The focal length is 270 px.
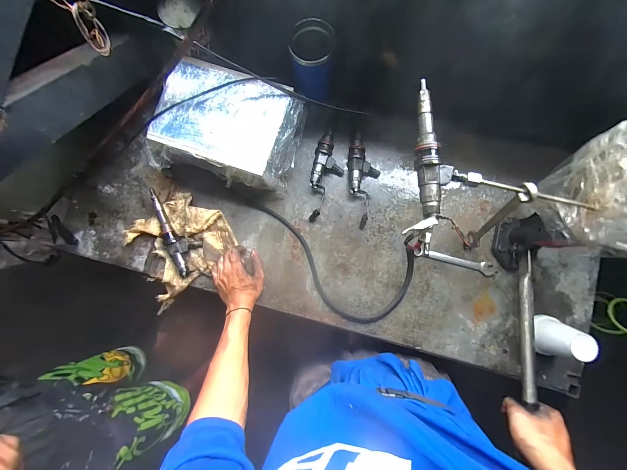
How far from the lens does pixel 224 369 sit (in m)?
0.445

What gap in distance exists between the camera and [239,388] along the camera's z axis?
42.8 centimetres

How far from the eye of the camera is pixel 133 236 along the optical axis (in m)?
0.612

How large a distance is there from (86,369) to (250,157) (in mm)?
853

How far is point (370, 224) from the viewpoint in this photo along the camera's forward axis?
0.613 meters

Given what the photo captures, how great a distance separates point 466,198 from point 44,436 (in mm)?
1040

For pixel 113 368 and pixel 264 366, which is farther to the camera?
pixel 113 368

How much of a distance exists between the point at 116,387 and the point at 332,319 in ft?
2.547

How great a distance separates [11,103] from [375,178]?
607 mm

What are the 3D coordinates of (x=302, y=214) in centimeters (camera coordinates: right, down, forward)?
(-2.5, -4.8, 62.2)

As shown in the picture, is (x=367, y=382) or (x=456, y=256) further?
(x=456, y=256)

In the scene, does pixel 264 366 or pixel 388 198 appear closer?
pixel 388 198

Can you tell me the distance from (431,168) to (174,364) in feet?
6.136

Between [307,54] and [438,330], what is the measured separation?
0.614 meters

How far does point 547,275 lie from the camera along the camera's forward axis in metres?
0.591

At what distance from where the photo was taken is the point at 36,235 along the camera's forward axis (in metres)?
0.786

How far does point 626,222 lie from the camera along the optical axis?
1.037ft

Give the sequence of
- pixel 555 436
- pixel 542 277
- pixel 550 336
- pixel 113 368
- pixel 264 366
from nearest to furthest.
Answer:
pixel 555 436 → pixel 550 336 → pixel 542 277 → pixel 264 366 → pixel 113 368

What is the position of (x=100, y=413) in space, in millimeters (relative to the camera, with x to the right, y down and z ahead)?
(-562, 470, 710)

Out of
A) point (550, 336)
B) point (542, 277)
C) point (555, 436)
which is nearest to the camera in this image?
point (555, 436)

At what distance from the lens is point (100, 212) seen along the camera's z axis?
643 mm

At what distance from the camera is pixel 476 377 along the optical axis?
124.4 cm

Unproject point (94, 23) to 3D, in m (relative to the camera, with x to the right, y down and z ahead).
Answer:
(-0.323, -0.313, 0.397)
